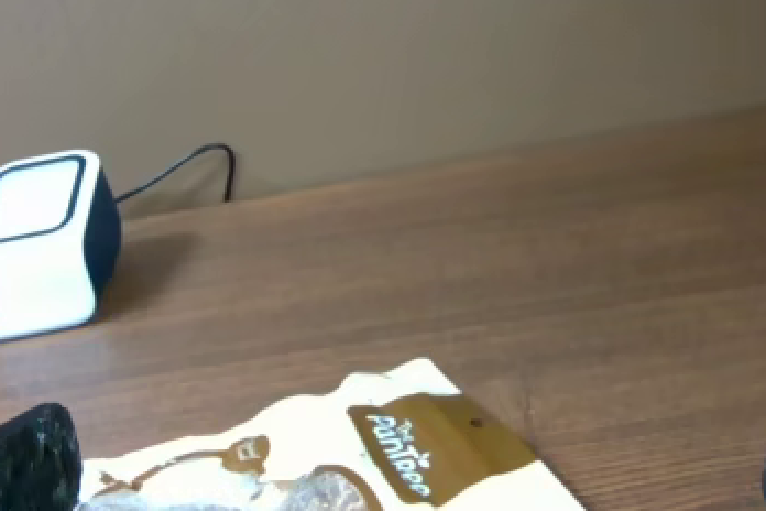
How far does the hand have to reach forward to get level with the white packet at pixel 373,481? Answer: 14.2 centimeters more.
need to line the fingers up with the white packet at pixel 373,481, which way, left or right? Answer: Confirmed: left.
